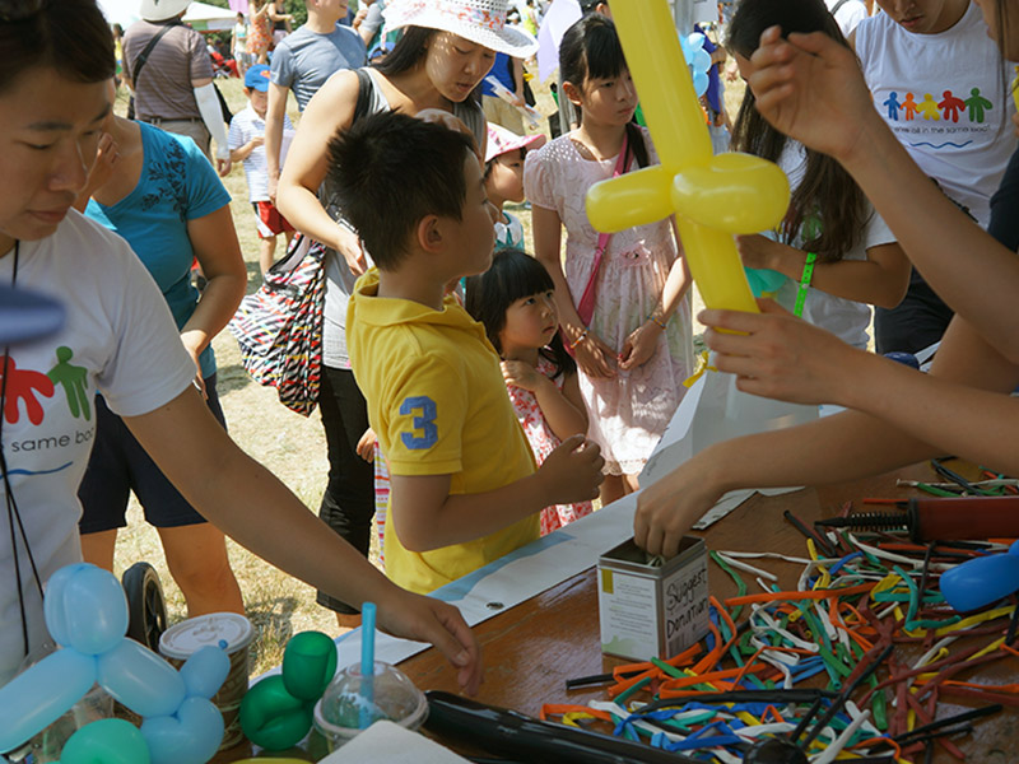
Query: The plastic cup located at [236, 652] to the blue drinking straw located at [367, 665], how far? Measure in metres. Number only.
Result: 0.14
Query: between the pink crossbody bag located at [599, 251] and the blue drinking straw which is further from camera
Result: pink crossbody bag
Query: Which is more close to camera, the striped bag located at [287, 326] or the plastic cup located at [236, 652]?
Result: plastic cup
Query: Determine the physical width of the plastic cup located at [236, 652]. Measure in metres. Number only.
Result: 0.08
